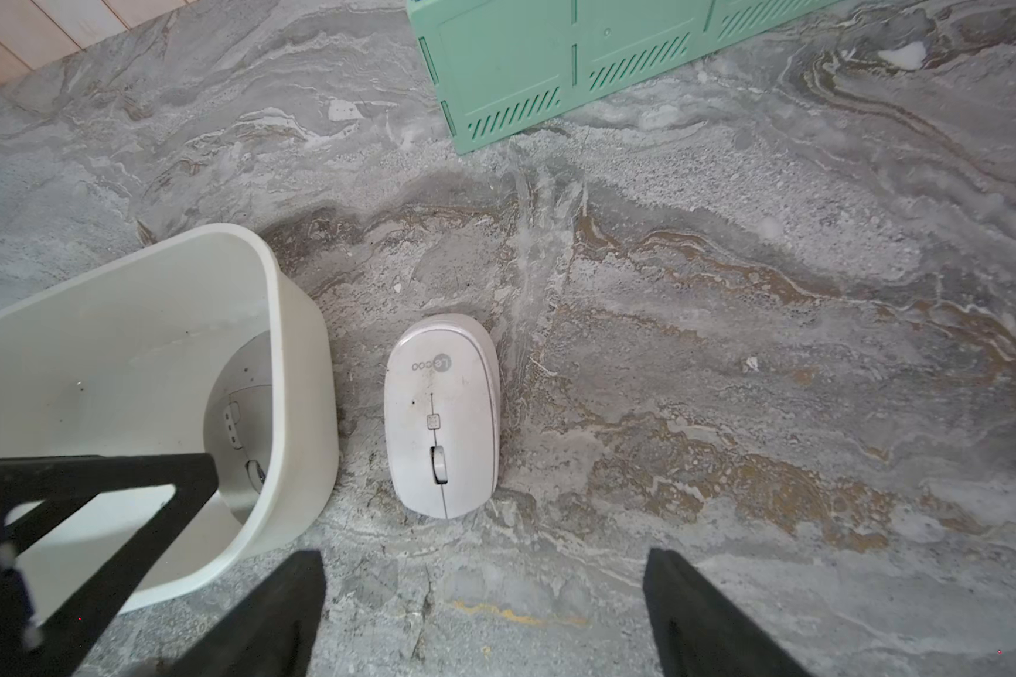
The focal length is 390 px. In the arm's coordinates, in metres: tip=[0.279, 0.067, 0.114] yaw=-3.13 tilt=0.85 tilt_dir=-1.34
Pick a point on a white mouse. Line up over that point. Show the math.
White mouse: pixel (441, 374)
Going straight down, the gripper lands at: (542, 537)
Error right in the image ≈ -0.043 m
Error up in the image ≈ 0.070 m
Image right, in the arm's axes = (cos(yaw), sin(yaw)) = (cos(-3.13), sin(-3.13)) = (-1.000, -0.012)
Image up, in the arm's axes = (-sin(yaw), cos(yaw)) = (0.012, -1.000)
Move = error right × image right + error up × image up = -0.043 × (-1.000, -0.012) + 0.070 × (0.012, -1.000) = (0.044, -0.069) m
Target = tip + move = (0.279, 0.067) + (0.044, -0.069) = (0.323, -0.002) m
Distance to move = √(0.044² + (-0.069)²) = 0.082 m
Lined up before moving (within 0.02 m)? 0.082 ≥ 0.02, so no
